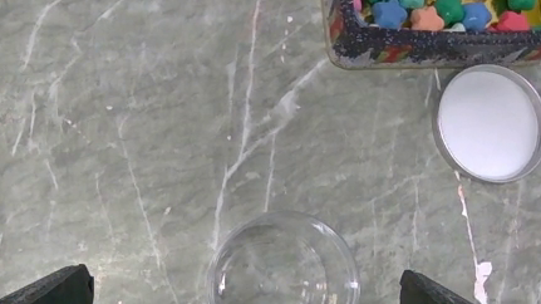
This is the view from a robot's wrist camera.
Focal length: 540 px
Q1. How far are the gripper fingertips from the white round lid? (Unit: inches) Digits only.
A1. 12.1

